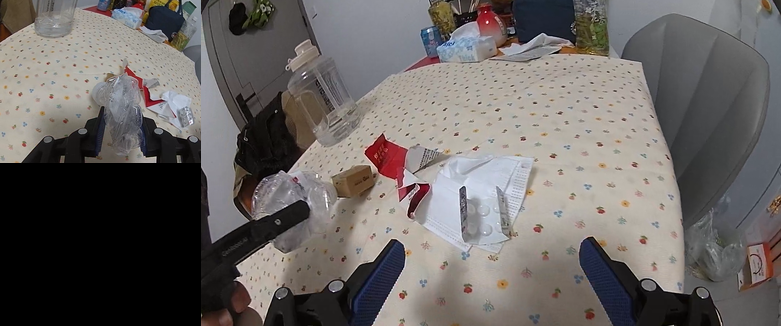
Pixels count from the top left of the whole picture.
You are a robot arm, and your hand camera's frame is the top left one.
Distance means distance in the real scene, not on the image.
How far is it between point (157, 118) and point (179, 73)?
0.856 feet

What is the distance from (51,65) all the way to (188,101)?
32.5 cm

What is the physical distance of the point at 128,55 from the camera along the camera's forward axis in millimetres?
326

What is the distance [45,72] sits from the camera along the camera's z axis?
0.205 metres

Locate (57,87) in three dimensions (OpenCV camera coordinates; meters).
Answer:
(-0.074, 0.010, 0.192)

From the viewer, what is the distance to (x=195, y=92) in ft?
0.999

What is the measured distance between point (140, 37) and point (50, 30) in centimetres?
36.2

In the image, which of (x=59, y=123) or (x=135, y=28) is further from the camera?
(x=135, y=28)

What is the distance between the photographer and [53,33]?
0.281 meters

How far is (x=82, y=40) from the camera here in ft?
1.019

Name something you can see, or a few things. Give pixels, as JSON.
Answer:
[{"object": "crushed clear plastic bottle", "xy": [122, 108]}]

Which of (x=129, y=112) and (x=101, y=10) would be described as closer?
(x=129, y=112)

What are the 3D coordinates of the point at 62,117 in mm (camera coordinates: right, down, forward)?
(-57, 51, 160)

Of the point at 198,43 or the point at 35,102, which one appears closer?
the point at 35,102

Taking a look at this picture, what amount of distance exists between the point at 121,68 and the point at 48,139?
0.231m

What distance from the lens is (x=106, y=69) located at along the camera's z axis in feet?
0.836

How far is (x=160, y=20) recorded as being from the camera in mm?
542

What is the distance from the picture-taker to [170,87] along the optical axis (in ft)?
0.908
